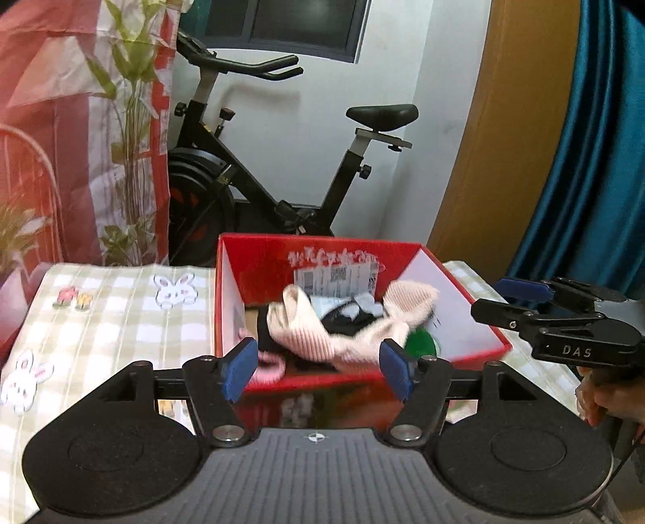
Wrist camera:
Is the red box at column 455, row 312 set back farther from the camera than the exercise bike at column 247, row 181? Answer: nope
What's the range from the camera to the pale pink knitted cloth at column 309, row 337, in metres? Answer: Looks like 0.270 m.
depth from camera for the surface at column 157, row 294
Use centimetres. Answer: 43.7 cm from the camera.
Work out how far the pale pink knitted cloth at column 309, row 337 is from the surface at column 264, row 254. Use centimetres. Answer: Looks like 16.7 cm.
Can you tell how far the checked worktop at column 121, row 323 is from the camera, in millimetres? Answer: 370 mm.
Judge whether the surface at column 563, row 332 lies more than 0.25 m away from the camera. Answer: nope
